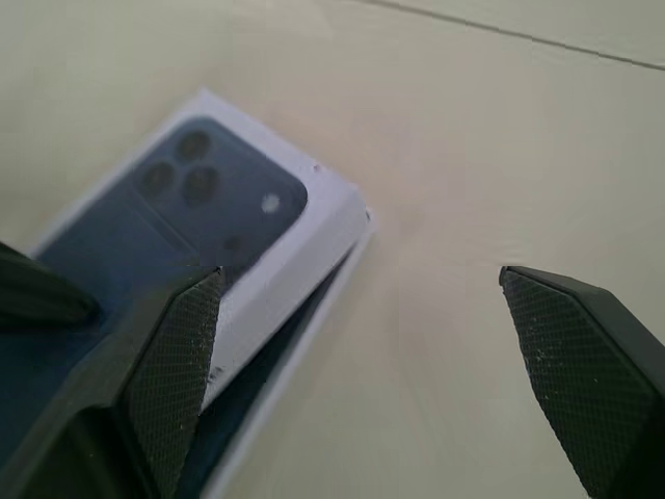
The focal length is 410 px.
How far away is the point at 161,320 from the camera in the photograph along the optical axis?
0.222 feet

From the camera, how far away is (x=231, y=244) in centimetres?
13.5

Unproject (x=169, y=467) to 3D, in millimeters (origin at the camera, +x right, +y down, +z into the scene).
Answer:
(-26, 36, 67)

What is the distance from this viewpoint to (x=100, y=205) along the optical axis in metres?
0.15

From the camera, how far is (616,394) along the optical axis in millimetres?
62

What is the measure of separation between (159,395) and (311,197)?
0.285 feet

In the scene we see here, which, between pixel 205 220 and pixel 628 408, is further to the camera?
pixel 205 220

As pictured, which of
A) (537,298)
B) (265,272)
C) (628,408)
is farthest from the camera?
(265,272)

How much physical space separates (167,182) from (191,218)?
20mm

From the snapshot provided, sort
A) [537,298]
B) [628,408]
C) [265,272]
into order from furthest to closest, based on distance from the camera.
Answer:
1. [265,272]
2. [537,298]
3. [628,408]

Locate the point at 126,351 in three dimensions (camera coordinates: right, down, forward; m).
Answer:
(-0.031, 0.016, 0.062)

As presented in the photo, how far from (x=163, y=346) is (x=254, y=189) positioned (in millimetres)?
85

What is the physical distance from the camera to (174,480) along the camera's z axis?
2.69 inches

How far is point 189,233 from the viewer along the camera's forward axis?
0.14 meters

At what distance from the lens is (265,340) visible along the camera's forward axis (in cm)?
13.1

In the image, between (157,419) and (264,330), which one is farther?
(264,330)

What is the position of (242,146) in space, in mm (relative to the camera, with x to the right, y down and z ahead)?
(-31, -38, 152)

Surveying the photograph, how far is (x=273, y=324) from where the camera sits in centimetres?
13.2

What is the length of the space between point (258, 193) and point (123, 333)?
0.08 meters

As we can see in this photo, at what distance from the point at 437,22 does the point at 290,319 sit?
173 mm

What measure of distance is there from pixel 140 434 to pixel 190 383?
18mm

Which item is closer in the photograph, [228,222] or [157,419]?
[157,419]

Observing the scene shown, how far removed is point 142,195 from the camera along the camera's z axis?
153 mm
